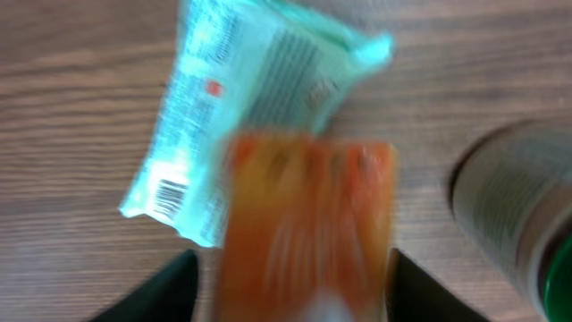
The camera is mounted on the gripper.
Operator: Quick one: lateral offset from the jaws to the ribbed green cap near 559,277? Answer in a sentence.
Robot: The lateral offset of the ribbed green cap near 559,277 from the gripper fingertips is 8.1 cm to the right.
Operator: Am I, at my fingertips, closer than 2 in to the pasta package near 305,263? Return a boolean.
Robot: True
